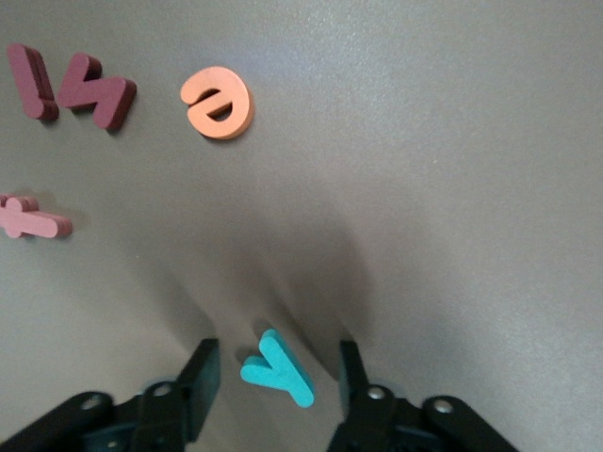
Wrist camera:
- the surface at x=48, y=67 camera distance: 14.6 cm
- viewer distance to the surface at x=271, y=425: 16.4 cm
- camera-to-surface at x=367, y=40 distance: 13.5 cm
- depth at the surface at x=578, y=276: 14.1 cm
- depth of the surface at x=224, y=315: 15.8 cm
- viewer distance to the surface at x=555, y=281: 14.2 cm
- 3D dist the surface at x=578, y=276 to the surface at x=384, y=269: 7.5 cm
